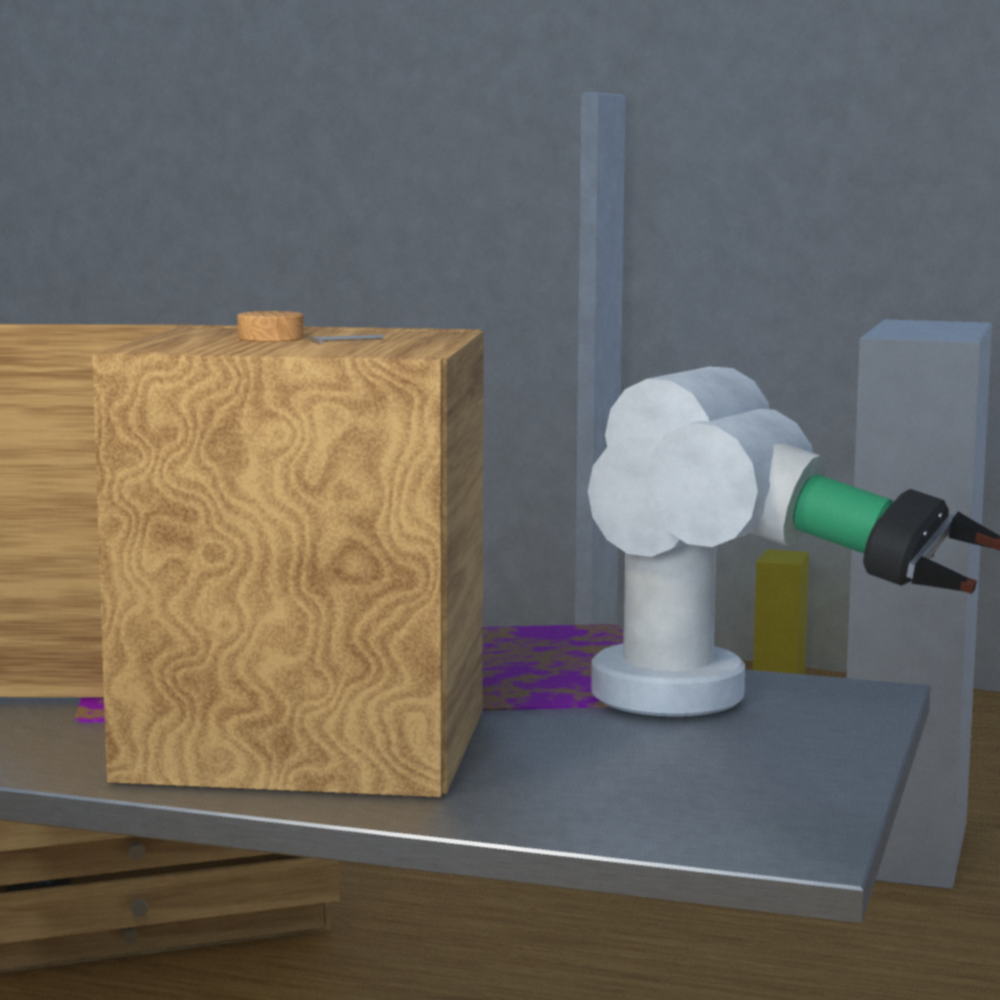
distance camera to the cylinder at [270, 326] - 1.58 meters
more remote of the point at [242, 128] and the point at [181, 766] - The point at [242, 128]
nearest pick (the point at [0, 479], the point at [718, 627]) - The point at [0, 479]
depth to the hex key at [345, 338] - 1.59 meters
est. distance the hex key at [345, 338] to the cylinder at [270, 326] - 0.06 meters
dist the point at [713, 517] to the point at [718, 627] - 3.41 meters
